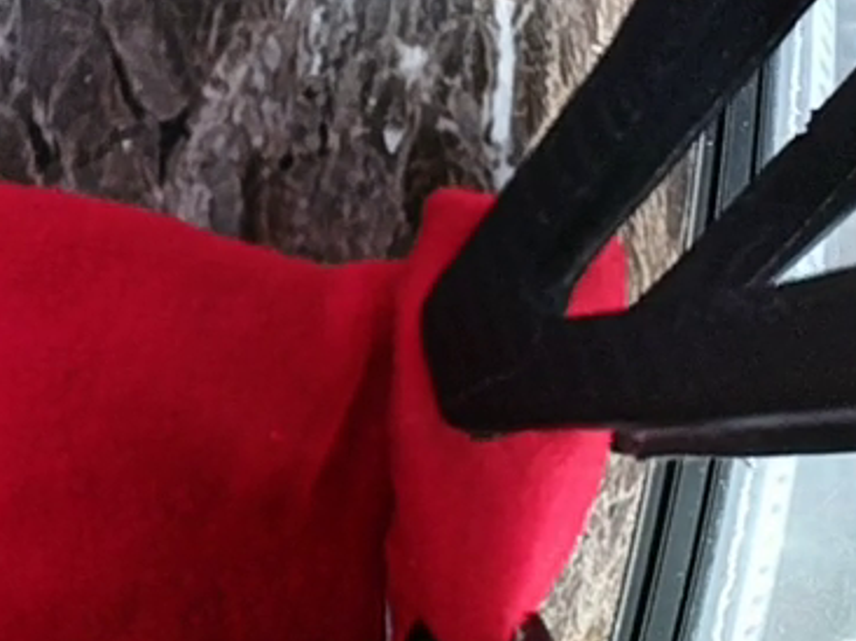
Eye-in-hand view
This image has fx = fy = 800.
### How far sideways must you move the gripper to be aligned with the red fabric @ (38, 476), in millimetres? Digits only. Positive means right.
-38

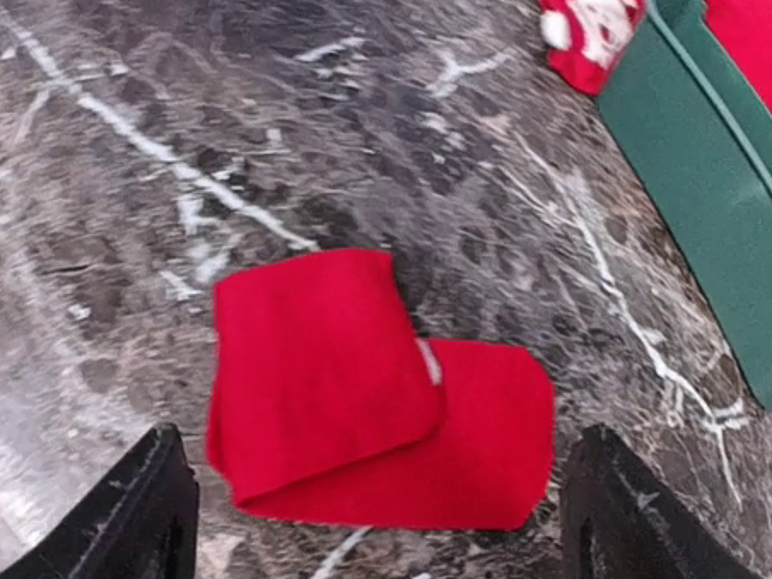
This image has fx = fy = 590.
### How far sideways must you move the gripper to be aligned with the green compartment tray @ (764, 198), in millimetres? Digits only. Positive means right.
172

